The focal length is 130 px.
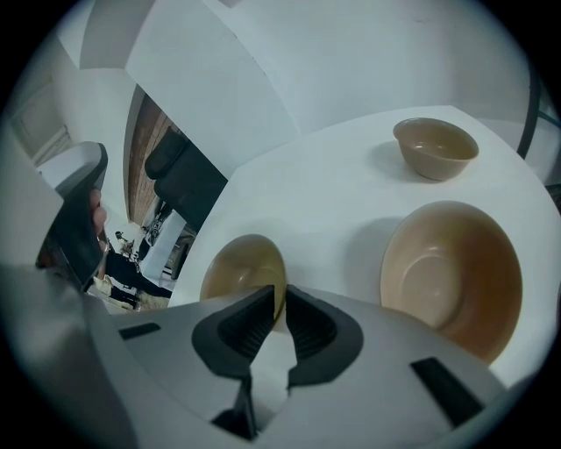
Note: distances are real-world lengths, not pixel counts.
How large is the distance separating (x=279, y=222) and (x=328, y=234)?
0.271ft

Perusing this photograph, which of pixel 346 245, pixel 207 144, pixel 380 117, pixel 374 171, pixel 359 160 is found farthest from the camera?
pixel 207 144

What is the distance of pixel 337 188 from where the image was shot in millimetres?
186

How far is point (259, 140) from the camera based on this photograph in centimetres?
41.0

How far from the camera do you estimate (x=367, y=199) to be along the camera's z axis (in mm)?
150

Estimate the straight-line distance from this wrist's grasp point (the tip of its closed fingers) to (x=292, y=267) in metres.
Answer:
0.05

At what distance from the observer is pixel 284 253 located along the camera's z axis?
0.558 feet

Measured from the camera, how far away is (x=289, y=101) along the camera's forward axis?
29.8 centimetres

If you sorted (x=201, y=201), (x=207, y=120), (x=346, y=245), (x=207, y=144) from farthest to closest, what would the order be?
(x=201, y=201)
(x=207, y=144)
(x=207, y=120)
(x=346, y=245)

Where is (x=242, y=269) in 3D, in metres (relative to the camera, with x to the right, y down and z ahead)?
(-0.045, 0.057, 0.149)

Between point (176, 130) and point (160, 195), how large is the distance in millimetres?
422

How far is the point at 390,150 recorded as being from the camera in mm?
170

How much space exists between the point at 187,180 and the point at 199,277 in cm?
65.2

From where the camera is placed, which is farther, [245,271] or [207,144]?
[207,144]

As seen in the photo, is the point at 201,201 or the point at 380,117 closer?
the point at 380,117

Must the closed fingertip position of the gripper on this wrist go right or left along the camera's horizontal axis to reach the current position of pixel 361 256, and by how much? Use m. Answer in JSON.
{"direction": "right", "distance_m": 0.090}

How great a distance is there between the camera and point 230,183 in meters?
0.43

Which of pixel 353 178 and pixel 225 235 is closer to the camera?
pixel 353 178

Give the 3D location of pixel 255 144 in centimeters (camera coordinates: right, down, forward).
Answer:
(-8.8, -27.5, 42.4)

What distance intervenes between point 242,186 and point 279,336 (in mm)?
352

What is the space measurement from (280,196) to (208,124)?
1.385 feet

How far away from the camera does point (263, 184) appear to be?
0.31 m

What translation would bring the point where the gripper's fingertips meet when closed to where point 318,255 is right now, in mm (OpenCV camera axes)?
(51, -14, 39)

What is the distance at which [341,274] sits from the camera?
0.12 metres

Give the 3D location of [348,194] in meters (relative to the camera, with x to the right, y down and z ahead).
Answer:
(0.095, -0.039, 0.170)

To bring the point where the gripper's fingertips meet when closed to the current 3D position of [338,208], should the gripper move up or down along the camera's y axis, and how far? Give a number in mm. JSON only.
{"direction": "up", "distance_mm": 71}

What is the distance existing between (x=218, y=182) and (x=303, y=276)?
70.7 cm
